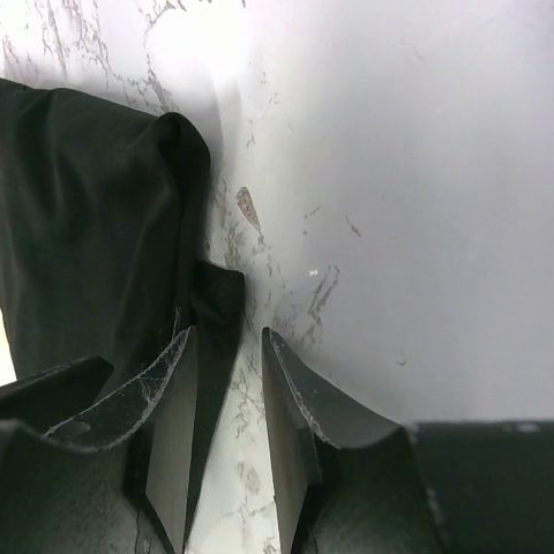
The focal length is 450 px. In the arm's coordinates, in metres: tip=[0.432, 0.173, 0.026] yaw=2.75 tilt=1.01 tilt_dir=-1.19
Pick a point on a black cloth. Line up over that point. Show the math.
Black cloth: at (88, 185)
Spot straight below the gripper: (258, 332)
Gap right in the image ≈ -0.077 m
Gap up in the image ≈ 0.050 m
Image right, in the arm's axes = (cos(yaw), sin(yaw)) = (cos(2.75), sin(2.75)) = (-0.924, 0.382)
Image up, in the arm's axes = (-sin(yaw), cos(yaw)) = (-0.382, -0.924)
Move = gap right × image right + gap up × image up = -0.077 × (-0.924, 0.382) + 0.050 × (-0.382, -0.924) = (0.052, -0.076) m
Target = tip + move = (0.432, 0.173) + (0.052, -0.076) = (0.484, 0.097) m
Length of the move = √(0.052² + (-0.076)²) = 0.092 m
Lined up already (within 0.02 m)? 0.092 ≥ 0.02, so no
